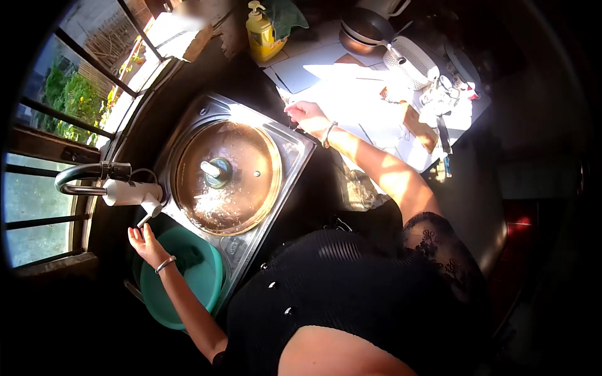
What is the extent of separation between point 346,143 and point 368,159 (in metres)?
0.052

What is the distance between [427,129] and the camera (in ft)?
1.914

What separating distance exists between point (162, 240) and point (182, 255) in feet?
0.348

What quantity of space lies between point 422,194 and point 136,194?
612 millimetres

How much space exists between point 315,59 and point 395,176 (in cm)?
52.7

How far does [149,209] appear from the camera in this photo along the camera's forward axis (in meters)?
0.362

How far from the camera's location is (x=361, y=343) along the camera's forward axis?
0.413 ft

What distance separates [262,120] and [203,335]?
1.798 ft

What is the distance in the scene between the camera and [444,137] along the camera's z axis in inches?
24.36

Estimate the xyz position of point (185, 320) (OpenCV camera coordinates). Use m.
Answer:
(-0.223, 0.242, 0.268)

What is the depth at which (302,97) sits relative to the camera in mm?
552

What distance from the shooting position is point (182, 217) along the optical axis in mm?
475

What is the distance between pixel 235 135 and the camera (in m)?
0.488

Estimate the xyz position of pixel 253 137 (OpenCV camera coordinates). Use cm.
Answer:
(-12.6, -16.1, 49.7)

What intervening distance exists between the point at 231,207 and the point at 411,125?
0.643 m

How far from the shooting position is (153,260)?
281 millimetres

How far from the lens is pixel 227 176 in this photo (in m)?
0.449

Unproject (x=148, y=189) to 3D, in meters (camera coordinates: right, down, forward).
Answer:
(-0.382, -0.018, 0.371)

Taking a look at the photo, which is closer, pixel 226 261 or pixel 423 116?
pixel 226 261
